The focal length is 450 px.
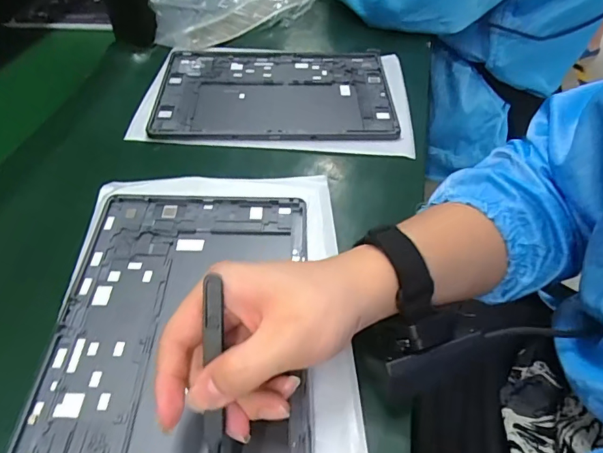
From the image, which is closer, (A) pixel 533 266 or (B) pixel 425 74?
(A) pixel 533 266

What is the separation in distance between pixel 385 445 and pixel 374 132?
30.0 centimetres

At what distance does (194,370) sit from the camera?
235 millimetres

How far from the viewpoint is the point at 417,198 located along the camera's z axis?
16.40 inches

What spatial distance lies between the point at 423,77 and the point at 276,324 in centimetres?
46.9

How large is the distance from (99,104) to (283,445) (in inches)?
17.96

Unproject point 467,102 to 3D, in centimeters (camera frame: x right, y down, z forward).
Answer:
(27.8, -20.7, 75.9)

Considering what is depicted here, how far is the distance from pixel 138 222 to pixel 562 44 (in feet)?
2.257

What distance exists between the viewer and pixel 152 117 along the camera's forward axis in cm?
47.2

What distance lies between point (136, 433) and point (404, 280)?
0.589 ft

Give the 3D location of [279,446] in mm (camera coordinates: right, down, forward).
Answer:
(-13, 126, 260)

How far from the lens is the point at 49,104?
0.553m

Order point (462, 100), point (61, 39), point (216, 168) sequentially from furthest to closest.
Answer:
point (462, 100), point (61, 39), point (216, 168)

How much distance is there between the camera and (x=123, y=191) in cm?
39.3

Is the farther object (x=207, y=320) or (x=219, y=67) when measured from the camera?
(x=219, y=67)

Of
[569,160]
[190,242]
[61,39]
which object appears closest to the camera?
[569,160]

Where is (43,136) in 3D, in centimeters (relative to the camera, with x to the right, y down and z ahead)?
(-29.6, -10.4, 52.1)

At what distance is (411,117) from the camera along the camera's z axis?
0.487 metres

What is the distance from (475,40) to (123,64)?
515 millimetres

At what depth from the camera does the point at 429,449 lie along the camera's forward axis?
377mm

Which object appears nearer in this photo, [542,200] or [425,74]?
[542,200]

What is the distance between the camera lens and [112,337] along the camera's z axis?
304 mm

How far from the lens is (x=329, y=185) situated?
41.7 centimetres
